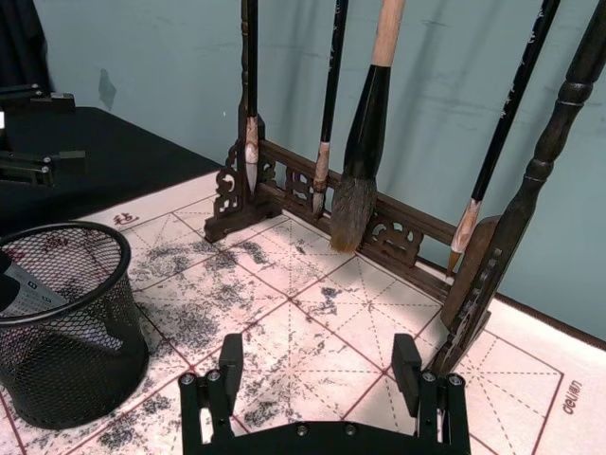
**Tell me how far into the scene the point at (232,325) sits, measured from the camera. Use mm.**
Around 303 mm

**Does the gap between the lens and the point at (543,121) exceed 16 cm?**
Yes

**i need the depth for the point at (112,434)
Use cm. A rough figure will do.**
Around 23 cm

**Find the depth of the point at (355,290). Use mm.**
Around 347 mm

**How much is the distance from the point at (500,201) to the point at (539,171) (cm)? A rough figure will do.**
Around 15 cm

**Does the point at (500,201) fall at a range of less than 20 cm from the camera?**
No

